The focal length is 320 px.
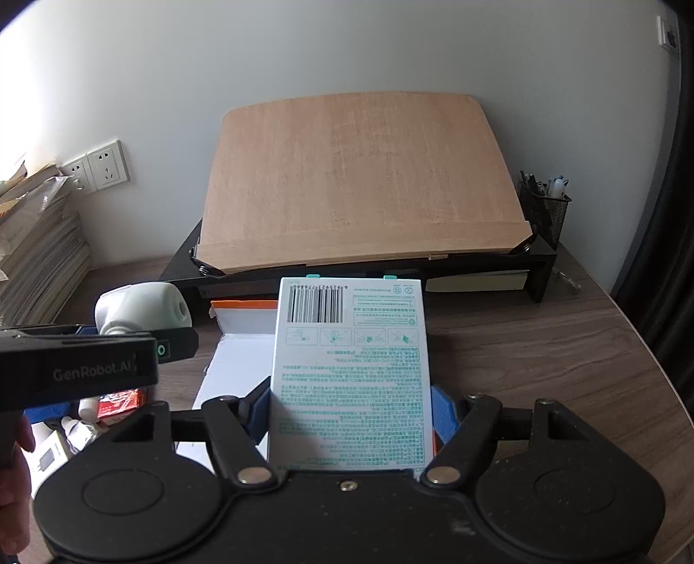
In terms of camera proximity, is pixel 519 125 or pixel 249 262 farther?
pixel 519 125

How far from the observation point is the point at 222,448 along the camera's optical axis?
6.5 cm

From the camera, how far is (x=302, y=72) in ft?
1.234

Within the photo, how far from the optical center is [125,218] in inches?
19.67

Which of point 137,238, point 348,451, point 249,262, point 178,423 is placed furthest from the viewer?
point 137,238

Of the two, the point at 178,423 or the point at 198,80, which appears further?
the point at 198,80

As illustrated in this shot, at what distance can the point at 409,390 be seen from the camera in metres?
0.120

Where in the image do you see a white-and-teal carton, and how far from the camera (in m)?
[351, 369], 0.123 m

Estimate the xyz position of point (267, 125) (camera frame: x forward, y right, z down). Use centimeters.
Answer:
(38.7, -11.2, -24.5)

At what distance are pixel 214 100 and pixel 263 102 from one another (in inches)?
3.06

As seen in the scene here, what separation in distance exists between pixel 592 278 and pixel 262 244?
481 mm

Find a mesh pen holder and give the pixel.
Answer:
[545, 212]

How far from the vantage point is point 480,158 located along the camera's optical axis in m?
0.362

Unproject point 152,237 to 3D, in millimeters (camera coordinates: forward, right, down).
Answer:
(529, -377, -129)

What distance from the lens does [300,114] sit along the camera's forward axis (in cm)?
39.0

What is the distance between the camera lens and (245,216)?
350 mm

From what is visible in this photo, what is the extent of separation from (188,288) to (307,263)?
0.609ft

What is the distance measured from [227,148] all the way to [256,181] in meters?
0.083

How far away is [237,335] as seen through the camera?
1.195 ft
